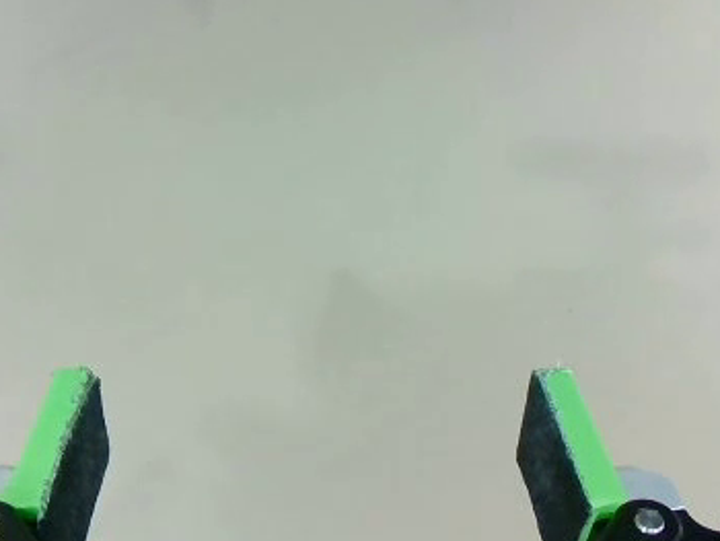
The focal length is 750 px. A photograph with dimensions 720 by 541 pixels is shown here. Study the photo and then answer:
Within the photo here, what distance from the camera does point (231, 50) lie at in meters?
0.27

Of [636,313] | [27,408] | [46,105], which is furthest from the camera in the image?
[636,313]

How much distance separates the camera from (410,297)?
0.982ft

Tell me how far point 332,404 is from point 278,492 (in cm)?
4.7

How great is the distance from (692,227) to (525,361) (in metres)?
0.10

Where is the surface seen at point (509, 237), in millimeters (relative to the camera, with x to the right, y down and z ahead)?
(61, -13, 301)

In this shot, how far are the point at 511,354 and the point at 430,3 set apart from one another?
5.88 inches

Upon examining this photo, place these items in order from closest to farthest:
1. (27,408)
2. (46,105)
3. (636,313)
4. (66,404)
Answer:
(66,404), (46,105), (27,408), (636,313)

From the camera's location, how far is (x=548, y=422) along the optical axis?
0.12 m

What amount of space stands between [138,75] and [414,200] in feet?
0.38

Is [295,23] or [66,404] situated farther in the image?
[295,23]

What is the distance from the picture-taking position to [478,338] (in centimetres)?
30.9

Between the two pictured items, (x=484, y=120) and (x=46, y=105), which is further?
(x=484, y=120)

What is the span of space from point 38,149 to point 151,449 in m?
0.13

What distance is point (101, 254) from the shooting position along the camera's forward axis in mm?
273

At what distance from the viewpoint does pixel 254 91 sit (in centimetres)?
27.0

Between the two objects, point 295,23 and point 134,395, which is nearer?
point 295,23

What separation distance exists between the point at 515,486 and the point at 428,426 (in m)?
0.06

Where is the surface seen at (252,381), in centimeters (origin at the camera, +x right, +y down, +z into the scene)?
(-4.3, 4.5, 29.5)

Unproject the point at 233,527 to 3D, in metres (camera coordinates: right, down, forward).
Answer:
(-0.054, 0.113, 0.309)

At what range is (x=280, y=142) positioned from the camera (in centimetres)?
27.6

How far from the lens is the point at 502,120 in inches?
11.42

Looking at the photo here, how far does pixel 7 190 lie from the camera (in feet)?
0.86
